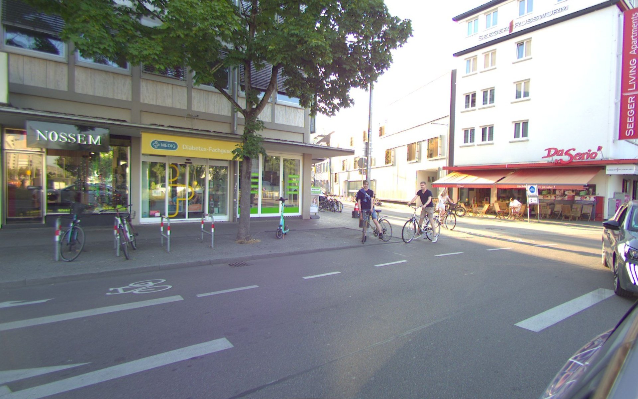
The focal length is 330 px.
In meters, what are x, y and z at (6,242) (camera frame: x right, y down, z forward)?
(-7.39, 1.07, 7.91)

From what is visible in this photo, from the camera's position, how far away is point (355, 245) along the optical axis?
31.0 ft

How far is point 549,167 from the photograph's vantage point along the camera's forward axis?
73.0 feet

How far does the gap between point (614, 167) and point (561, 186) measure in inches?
119

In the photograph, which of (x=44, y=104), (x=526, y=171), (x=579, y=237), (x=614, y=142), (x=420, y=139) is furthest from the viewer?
(x=420, y=139)

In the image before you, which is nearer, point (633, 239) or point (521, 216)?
point (633, 239)

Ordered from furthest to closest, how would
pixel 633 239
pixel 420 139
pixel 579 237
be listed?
1. pixel 420 139
2. pixel 579 237
3. pixel 633 239

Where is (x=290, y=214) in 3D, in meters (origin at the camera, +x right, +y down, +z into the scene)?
(-1.14, 0.84, 15.30)

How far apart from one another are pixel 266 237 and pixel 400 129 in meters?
31.0

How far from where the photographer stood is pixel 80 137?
30.6ft

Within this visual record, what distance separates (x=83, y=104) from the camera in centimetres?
1068

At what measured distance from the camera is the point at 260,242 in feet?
29.7

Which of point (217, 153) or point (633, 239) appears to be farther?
point (217, 153)

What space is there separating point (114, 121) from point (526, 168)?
2501cm

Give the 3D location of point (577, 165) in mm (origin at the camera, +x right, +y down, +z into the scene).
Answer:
(16892, -1899, 21207)

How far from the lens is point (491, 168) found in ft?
83.4

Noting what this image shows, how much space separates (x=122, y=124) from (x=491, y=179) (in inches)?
871

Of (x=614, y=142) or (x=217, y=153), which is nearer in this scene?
(x=217, y=153)

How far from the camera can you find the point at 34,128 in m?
8.75

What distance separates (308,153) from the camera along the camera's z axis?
1563cm

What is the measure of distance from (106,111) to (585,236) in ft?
56.3

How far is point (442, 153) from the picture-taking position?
29956 mm

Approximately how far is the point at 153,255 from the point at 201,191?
253 inches
